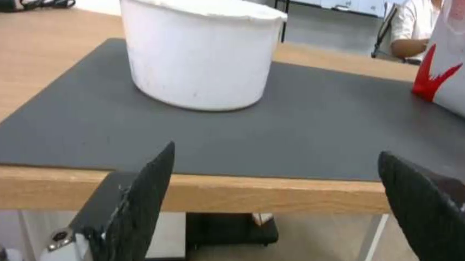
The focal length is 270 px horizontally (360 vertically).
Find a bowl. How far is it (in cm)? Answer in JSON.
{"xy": [198, 52], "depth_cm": 30.2}
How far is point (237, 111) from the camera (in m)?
0.367
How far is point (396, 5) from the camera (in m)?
2.116
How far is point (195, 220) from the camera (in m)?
1.271
